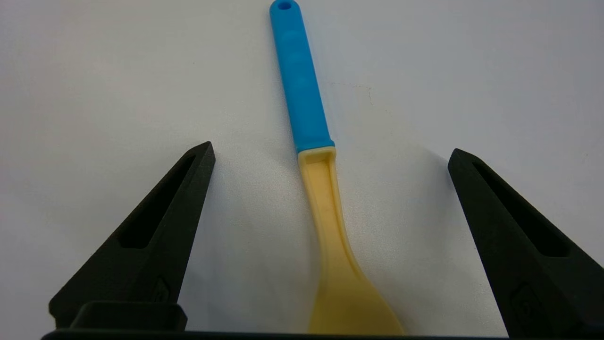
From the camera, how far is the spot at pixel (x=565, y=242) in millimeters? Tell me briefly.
Its depth is about 81mm.
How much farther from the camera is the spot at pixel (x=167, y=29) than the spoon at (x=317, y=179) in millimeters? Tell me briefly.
The spot at pixel (x=167, y=29) is farther by 26mm.
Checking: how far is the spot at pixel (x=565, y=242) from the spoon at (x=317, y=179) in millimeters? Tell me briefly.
~88mm
